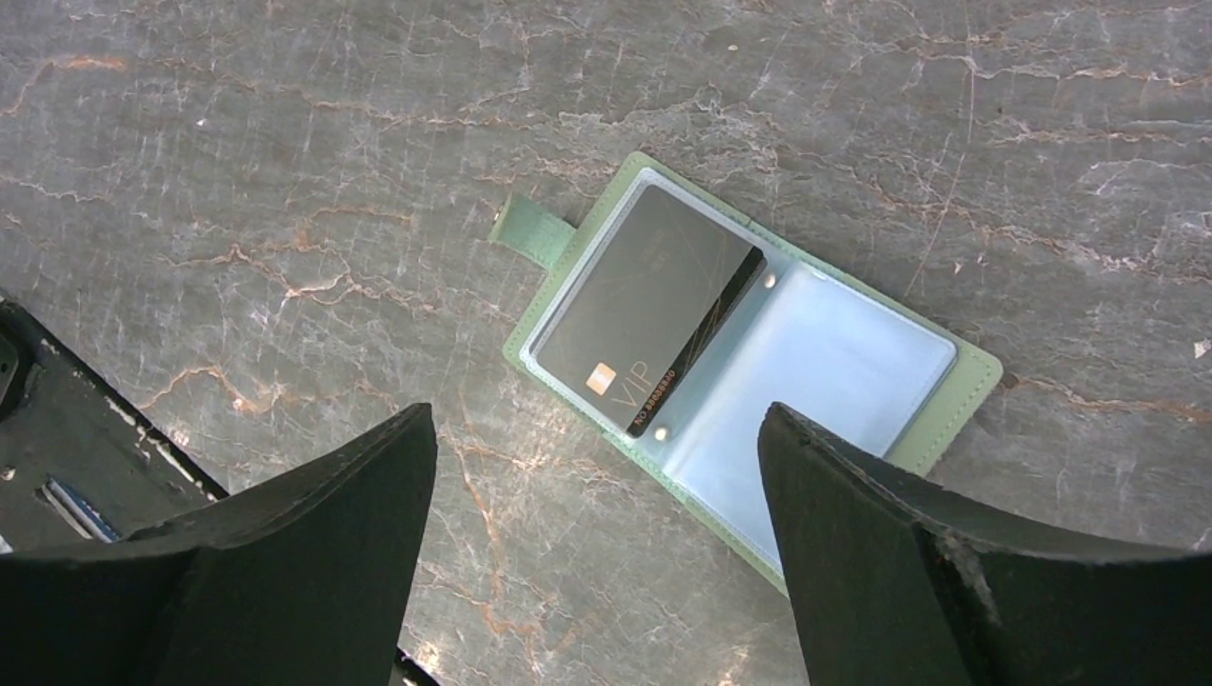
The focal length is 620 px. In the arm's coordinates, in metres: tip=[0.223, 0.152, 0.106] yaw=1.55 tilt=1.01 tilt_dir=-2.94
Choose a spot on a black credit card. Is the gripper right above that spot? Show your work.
Black credit card: pixel (629, 332)
Where the gripper would land: (678, 408)
Offset right in the image ≈ -0.019 m
Offset up in the image ≈ 0.030 m
Image right, in the arm's axes = (cos(yaw), sin(yaw)) = (cos(1.55), sin(1.55)) = (0.021, 1.000)
Image up, in the arm's axes = (-sin(yaw), cos(yaw)) = (-1.000, 0.021)
Move = offset right × image right + offset up × image up = -0.019 × (0.021, 1.000) + 0.030 × (-1.000, 0.021) = (-0.030, -0.018) m
New position = tip + move = (0.223, 0.152) + (-0.030, -0.018) = (0.193, 0.134) m
Length of the move = √((-0.030)² + (-0.018)²) = 0.035 m
Lined up (within 0.02 m)? 0.035 ≥ 0.02, so no
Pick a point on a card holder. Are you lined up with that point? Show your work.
Card holder: pixel (701, 460)
Where the gripper would land: (678, 408)
Offset right in the image ≈ 0.008 m
Offset up in the image ≈ -0.020 m
Image right, in the arm's axes = (cos(yaw), sin(yaw)) = (cos(1.55), sin(1.55)) = (0.021, 1.000)
Image up, in the arm's axes = (-sin(yaw), cos(yaw)) = (-1.000, 0.021)
Move = offset right × image right + offset up × image up = 0.008 × (0.021, 1.000) + (-0.020) × (-1.000, 0.021) = (0.020, 0.008) m
New position = tip + move = (0.223, 0.152) + (0.020, 0.008) = (0.243, 0.160) m
Length of the move = √(0.020² + 0.008²) = 0.022 m
Lined up (within 0.02 m)? 0.022 ≥ 0.02, so no
